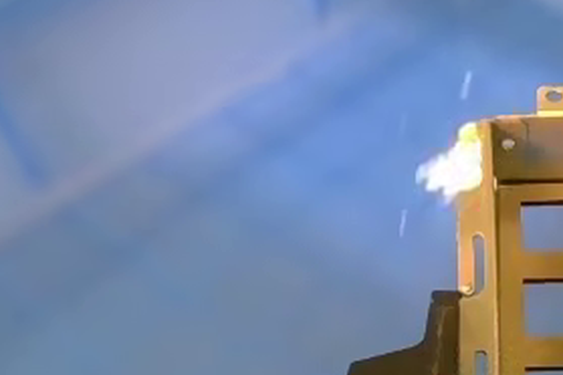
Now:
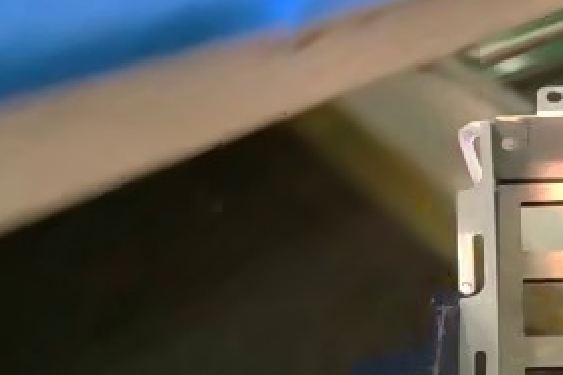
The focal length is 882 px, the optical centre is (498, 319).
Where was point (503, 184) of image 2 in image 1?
moved
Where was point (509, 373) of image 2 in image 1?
moved
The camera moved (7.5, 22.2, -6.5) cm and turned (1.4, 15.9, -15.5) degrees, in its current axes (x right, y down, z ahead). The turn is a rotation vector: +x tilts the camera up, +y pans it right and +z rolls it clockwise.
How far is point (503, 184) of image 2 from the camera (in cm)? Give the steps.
In image 1: it moved, so can't triangulate
Depth by eye ≈ 18.1 cm
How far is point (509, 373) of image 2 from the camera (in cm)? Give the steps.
In image 1: it moved, so can't triangulate
Depth by eye ≈ 15.9 cm
